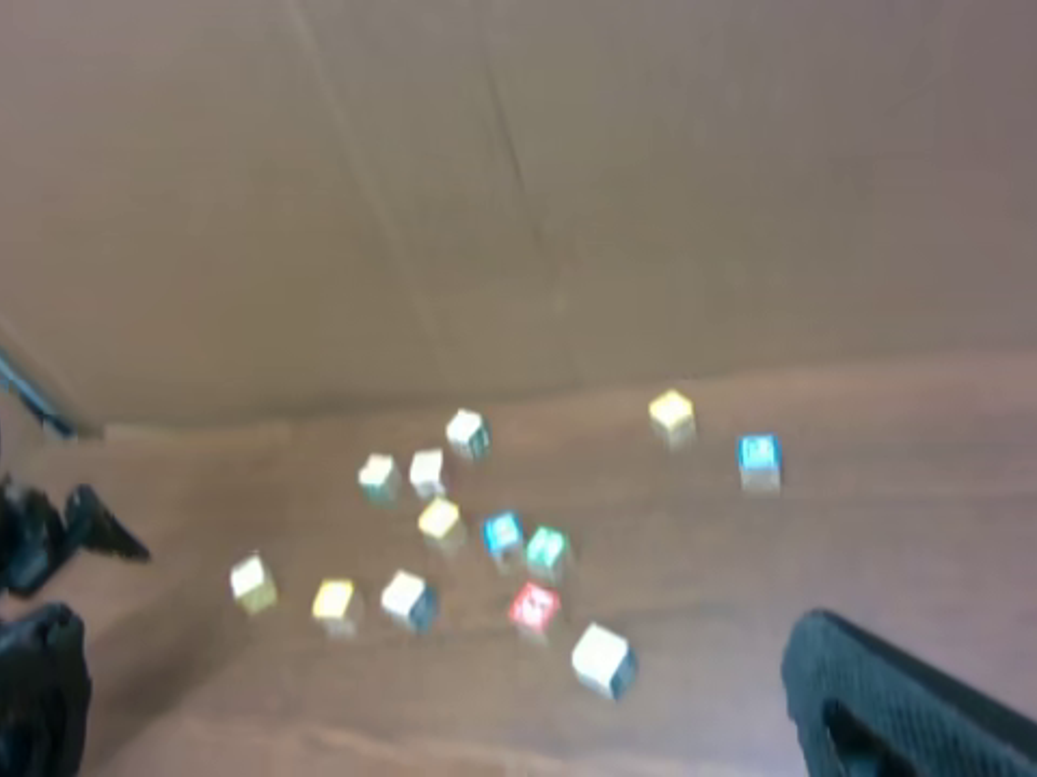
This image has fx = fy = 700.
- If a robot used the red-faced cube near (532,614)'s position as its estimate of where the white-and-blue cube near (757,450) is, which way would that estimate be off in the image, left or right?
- left
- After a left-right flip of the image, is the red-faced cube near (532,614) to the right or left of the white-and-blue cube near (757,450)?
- right
